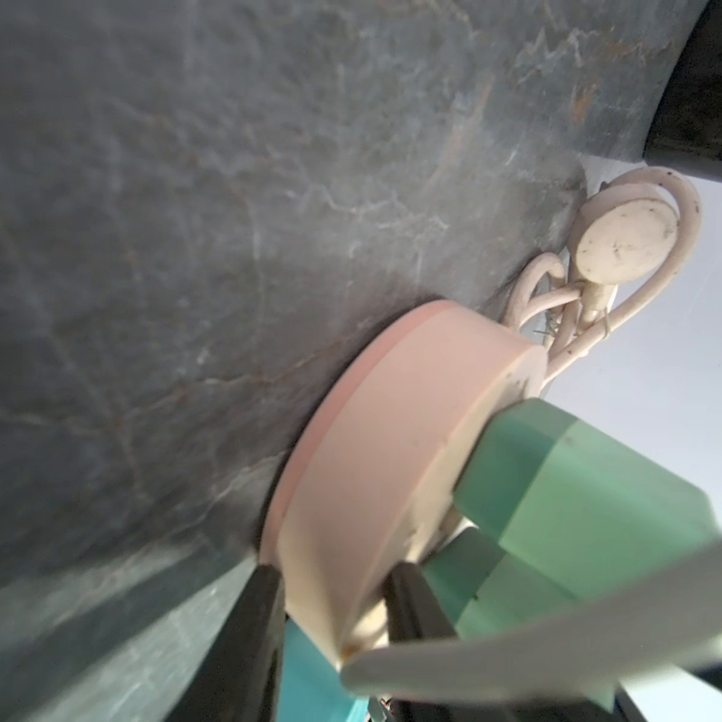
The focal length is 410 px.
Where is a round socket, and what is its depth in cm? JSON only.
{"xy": [375, 462], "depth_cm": 8.3}
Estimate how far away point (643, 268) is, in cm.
17.9
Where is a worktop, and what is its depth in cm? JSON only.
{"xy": [58, 281], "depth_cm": 4.3}
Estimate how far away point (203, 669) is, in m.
0.066
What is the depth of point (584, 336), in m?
0.202
